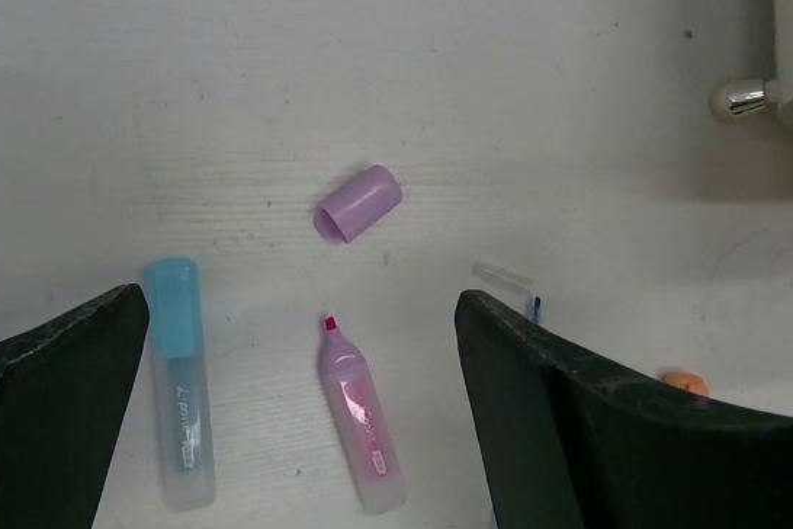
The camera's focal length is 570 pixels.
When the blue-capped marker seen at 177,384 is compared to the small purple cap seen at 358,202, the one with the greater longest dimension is the blue-capped marker.
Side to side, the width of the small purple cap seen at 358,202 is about 25 mm.
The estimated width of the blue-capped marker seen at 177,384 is 24 mm.
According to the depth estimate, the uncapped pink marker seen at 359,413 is 287 mm from the camera.
